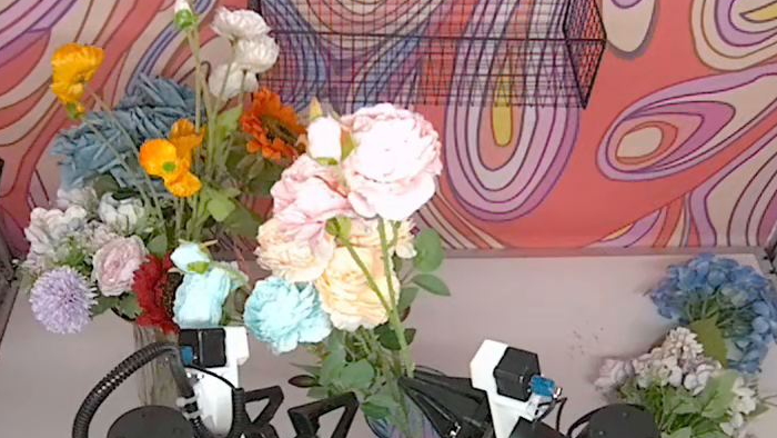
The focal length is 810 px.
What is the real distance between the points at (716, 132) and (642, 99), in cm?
13.2
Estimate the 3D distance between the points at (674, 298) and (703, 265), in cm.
7.3
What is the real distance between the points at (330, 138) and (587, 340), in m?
0.76
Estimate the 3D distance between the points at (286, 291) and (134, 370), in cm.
19.5
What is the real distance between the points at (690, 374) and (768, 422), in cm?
11.8
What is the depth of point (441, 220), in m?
1.25
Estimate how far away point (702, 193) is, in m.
1.22
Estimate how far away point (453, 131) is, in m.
1.14
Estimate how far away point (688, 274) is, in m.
1.11
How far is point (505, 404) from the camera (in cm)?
65.0
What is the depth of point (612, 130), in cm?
113.7
